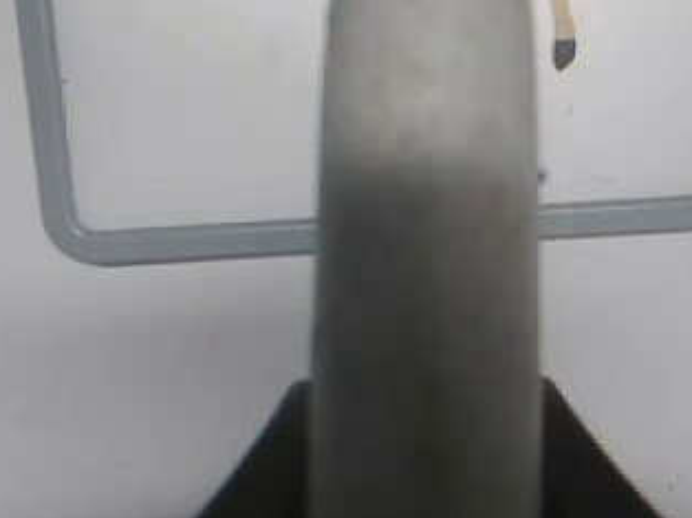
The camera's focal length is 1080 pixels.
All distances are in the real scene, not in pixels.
distance from the point at (3, 351) to the point at (56, 292) is roughly 1.9 centimetres
distance from the point at (38, 344) to the point at (80, 375) is roughly 1.2 centimetres
distance from the point at (452, 31) to the point at (179, 333) is roughly 19.4 centimetres
Along the camera's viewing axis, the point at (38, 344) is 26.7 centimetres out.
From where the picture was taken, the point at (3, 351) is about 26.7 centimetres away.
The point at (80, 375) has a depth from the camera of 26.7 centimetres.
From the viewpoint, the point at (300, 362) is farther than the point at (452, 31) by approximately 18.4 centimetres.
Along the camera's viewing axis, the point at (56, 292) is 26.4 centimetres out.
